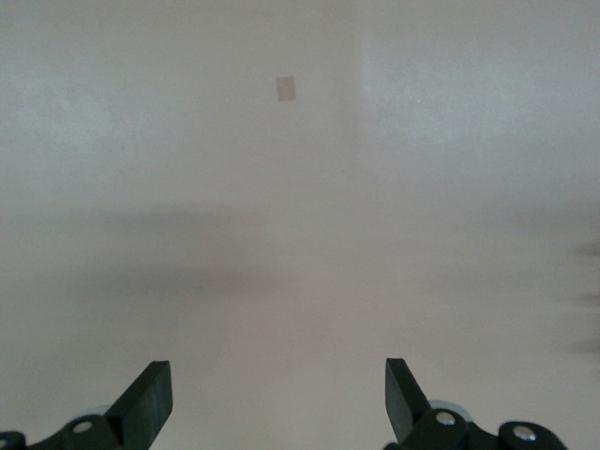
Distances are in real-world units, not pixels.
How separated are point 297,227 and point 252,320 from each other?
157mm

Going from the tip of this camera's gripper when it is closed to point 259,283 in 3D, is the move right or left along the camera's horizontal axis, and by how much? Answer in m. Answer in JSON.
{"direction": "left", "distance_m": 0.054}

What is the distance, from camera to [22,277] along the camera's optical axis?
532 millimetres

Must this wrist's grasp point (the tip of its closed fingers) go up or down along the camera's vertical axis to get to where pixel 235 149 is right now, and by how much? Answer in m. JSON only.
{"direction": "up", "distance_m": 0.171}

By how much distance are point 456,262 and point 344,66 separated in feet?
1.037

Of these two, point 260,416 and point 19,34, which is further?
point 260,416

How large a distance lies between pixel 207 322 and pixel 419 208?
0.352 m

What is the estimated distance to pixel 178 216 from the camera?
0.514m

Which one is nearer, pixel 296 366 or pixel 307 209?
pixel 307 209

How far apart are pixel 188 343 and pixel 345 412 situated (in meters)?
0.269

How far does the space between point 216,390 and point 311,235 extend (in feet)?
0.948

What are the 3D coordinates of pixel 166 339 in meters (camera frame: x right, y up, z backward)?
(-0.208, -0.169, -0.550)

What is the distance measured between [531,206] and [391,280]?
0.728 ft

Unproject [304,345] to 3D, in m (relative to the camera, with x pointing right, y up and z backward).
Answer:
(0.002, -0.177, -0.551)

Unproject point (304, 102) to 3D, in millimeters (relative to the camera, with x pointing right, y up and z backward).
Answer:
(2, 168, -483)

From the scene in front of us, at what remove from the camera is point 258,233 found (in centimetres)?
51.8

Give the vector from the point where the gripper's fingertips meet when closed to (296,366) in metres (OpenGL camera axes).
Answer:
(0.001, -0.149, -0.394)

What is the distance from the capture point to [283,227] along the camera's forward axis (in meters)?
0.516

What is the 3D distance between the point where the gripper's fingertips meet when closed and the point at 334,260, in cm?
36.6

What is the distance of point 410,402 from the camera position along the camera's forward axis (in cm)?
11.5

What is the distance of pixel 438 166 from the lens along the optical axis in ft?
1.638

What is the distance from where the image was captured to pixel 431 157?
19.57 inches

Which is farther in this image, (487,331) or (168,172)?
(487,331)

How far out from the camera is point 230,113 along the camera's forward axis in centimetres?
48.7

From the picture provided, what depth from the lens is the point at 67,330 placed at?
547 mm
